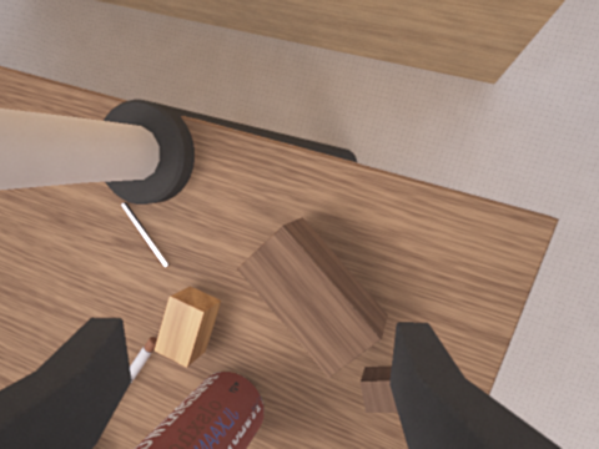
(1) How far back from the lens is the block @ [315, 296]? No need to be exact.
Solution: 29 cm.
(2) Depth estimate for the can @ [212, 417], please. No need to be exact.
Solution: 31 cm.
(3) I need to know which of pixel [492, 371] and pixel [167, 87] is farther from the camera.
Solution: Pixel [167, 87].
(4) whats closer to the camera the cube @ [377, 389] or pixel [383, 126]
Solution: The cube @ [377, 389].
